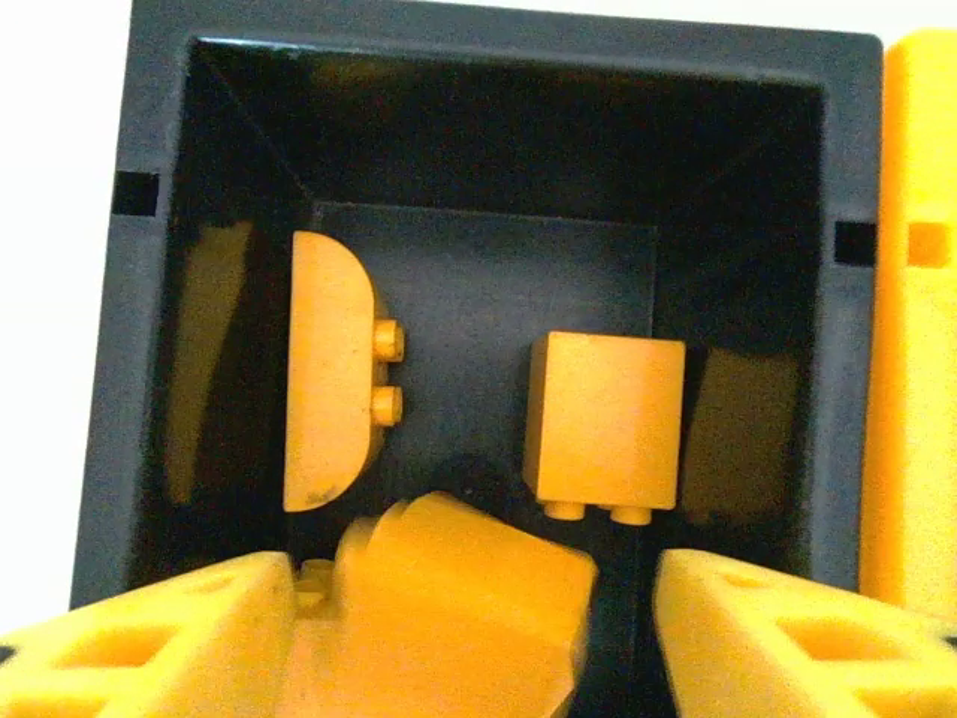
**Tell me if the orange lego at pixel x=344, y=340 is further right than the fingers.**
No

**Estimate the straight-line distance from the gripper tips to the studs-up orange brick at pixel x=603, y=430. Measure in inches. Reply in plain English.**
The studs-up orange brick at pixel x=603, y=430 lies roughly 2.1in from the fingertips.

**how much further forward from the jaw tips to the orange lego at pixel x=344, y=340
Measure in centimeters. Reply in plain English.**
Only counting the approach direction, the orange lego at pixel x=344, y=340 is forward of the fingertip plane by 5.3cm.

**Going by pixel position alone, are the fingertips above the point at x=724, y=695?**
Yes.

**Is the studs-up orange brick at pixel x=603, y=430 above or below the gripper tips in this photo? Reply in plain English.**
In the photo, the studs-up orange brick at pixel x=603, y=430 is above the gripper tips.

